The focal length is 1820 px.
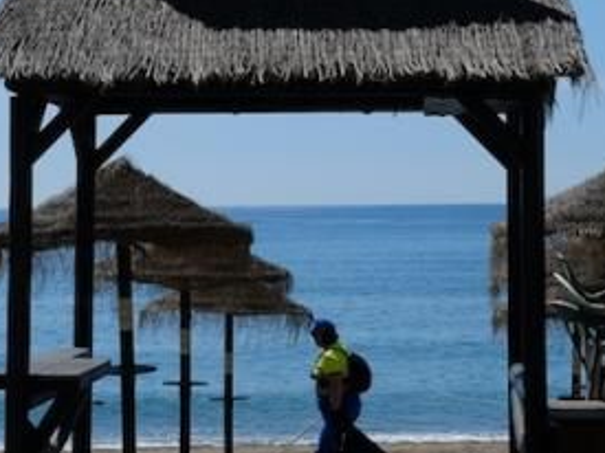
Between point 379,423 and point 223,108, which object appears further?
point 379,423

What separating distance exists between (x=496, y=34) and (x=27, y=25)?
95.3 inches

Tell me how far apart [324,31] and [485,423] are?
29540 mm

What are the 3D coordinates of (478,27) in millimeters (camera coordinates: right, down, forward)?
(900, -1023, 9450)

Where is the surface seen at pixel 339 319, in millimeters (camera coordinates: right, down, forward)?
(1375, 3480, 68066)

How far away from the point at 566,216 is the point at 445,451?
862cm

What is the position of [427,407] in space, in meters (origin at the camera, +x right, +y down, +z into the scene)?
(2.82, 4.10, 41.41)

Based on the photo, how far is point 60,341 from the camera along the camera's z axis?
62.8 m

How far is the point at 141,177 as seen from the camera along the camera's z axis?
1456cm

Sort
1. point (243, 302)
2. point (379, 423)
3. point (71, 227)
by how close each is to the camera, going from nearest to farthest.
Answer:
point (71, 227)
point (243, 302)
point (379, 423)

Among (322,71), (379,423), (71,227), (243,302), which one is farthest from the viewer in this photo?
(379,423)

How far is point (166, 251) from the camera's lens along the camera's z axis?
663 inches

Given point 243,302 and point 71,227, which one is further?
point 243,302

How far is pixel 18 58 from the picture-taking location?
8.98 m

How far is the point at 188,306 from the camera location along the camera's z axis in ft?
54.1

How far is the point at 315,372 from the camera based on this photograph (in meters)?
14.7

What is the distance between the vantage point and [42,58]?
8976 millimetres

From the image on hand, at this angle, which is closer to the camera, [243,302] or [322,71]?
[322,71]

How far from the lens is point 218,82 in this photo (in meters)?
8.99

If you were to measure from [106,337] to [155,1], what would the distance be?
40.4 metres

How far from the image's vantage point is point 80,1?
32.7 ft

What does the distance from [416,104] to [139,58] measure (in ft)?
5.86

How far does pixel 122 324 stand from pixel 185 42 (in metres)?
4.53
